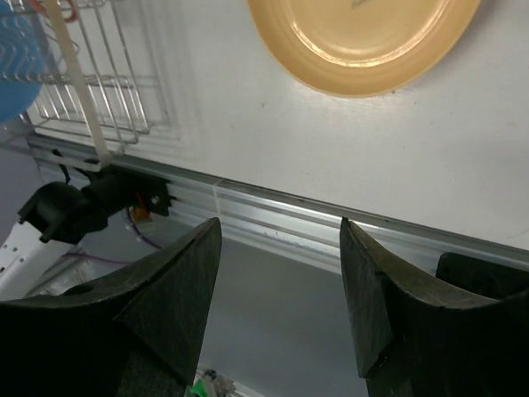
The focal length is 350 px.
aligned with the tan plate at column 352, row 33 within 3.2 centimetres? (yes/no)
No.
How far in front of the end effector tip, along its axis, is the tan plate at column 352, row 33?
Approx. 22.1 centimetres.
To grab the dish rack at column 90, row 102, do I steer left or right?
Left.
